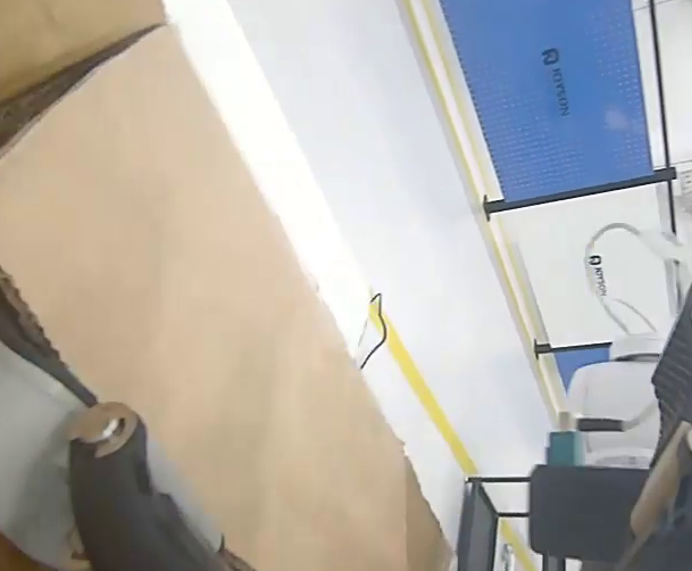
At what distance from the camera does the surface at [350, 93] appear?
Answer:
2.02 m
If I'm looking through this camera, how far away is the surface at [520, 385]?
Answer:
3.53 m
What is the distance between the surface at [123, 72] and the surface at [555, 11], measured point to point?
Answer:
2.74 m
